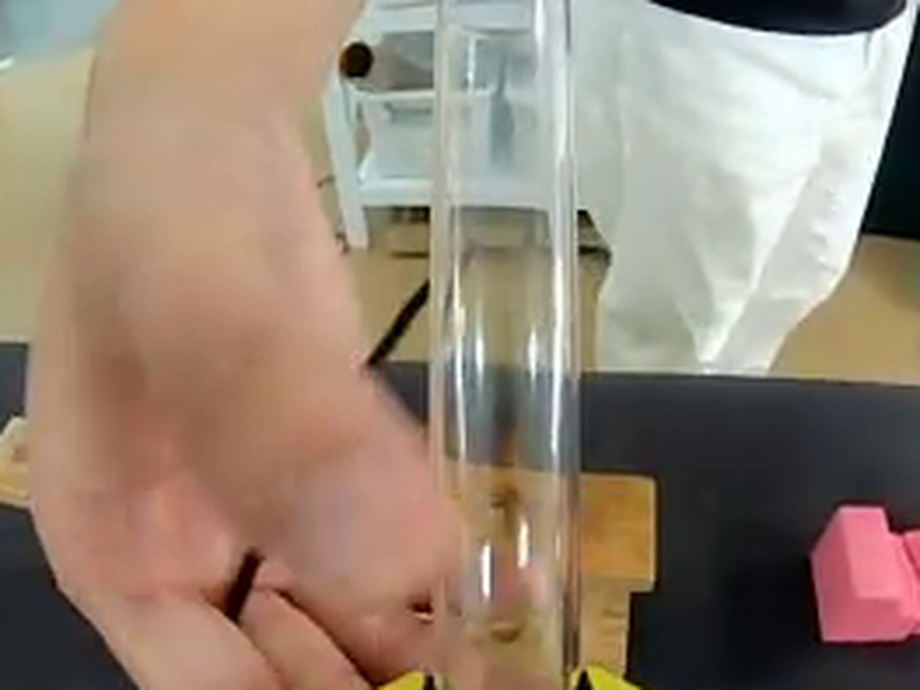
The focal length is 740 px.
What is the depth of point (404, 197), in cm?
157.8
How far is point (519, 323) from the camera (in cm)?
10.6
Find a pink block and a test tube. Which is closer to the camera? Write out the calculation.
Pink block: pixel (865, 583), depth ≈ 24.9 cm
Test tube: pixel (508, 345), depth ≈ 10.6 cm
Compare the depths: 10.6 < 24.9
Closer: test tube
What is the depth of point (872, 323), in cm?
150.9
